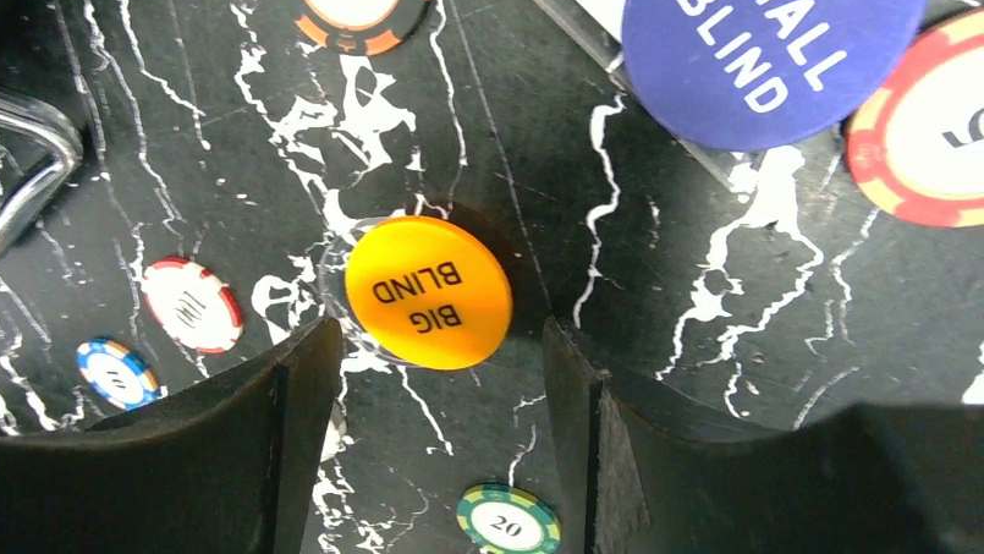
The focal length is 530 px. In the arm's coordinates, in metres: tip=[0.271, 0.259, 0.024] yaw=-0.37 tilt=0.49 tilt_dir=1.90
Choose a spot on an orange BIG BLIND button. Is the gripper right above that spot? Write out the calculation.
Orange BIG BLIND button: at (428, 284)
Where the gripper would land: (439, 327)
Error right in the image: about -0.002 m
Error up in the image: about 0.013 m
Image right, in the arm's axes = (cos(yaw), sin(yaw)) = (cos(-0.37), sin(-0.37)) = (0.932, -0.362)
Image up, in the arm's axes = (-sin(yaw), cos(yaw)) = (0.362, 0.932)
Move = error right * image right + error up * image up = -0.002 * (0.932, -0.362) + 0.013 * (0.362, 0.932) = (0.003, 0.013) m
New position = tip + move = (0.271, 0.259) + (0.003, 0.013) = (0.274, 0.272) m
Length of the move = sqrt(0.003^2 + 0.013^2) = 0.013 m
Lined up (within 0.02 m)? 0.013 < 0.02, so yes
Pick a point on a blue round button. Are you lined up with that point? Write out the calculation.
Blue round button: at (765, 45)
Where the gripper would land: (439, 327)
Error right in the image: about 0.065 m
Error up in the image: about 0.077 m
Image right, in the arm's axes = (cos(yaw), sin(yaw)) = (cos(-0.37), sin(-0.37)) = (0.932, -0.362)
Image up, in the arm's axes = (-sin(yaw), cos(yaw)) = (0.362, 0.932)
Move = error right * image right + error up * image up = 0.065 * (0.932, -0.362) + 0.077 * (0.362, 0.932) = (0.088, 0.048) m
New position = tip + move = (0.271, 0.259) + (0.088, 0.048) = (0.359, 0.307) m
Length of the move = sqrt(0.088^2 + 0.048^2) = 0.100 m
Lined up (within 0.02 m)? 0.100 >= 0.02, so no
